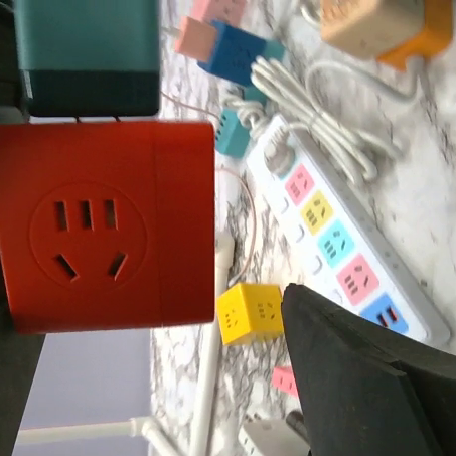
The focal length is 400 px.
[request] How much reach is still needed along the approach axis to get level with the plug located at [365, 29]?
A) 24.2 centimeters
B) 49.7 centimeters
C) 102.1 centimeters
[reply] A
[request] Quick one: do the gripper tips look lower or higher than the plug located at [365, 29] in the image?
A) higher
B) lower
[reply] B
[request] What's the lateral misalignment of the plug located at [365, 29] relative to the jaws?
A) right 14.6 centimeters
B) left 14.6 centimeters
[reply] A
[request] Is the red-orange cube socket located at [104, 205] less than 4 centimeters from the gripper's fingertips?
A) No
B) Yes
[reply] A
